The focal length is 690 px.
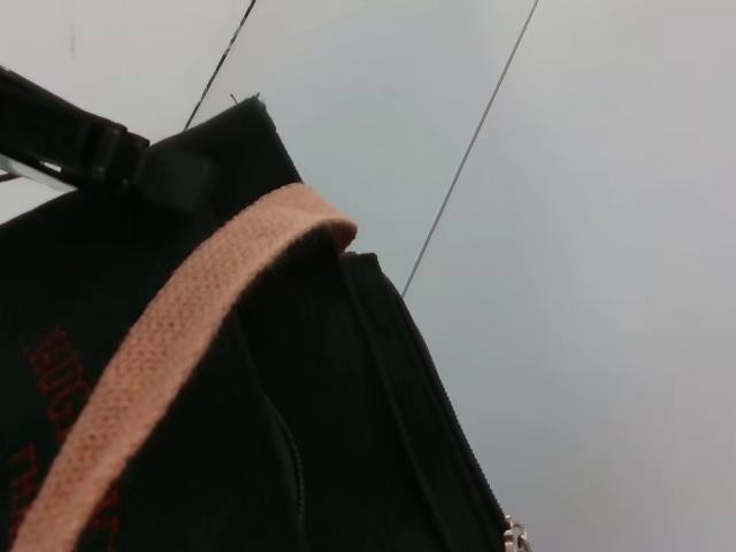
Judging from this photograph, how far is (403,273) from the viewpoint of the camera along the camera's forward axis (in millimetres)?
598

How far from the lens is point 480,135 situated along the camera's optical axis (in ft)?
2.049

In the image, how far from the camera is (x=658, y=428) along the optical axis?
0.471 m

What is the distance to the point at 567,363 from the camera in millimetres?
513

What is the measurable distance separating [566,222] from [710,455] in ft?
0.661

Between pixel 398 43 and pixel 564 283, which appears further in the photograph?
pixel 398 43

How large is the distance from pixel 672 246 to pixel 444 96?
25.5cm

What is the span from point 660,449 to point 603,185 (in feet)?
0.688

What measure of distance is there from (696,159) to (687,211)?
0.045 m

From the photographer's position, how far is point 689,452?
457mm

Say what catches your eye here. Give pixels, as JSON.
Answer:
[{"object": "zipper", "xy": [437, 403]}, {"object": "bag", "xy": [208, 437]}, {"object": "strap", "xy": [174, 346]}]

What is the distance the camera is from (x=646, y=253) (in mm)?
523

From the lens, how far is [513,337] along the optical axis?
537mm

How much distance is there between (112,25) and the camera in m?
0.726

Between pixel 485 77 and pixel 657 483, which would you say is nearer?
pixel 657 483

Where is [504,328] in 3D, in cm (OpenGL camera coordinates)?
(10.0, -3.9, -54.3)

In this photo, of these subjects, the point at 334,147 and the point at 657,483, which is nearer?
the point at 657,483

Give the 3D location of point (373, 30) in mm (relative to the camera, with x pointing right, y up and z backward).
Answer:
(-3, 257, -728)
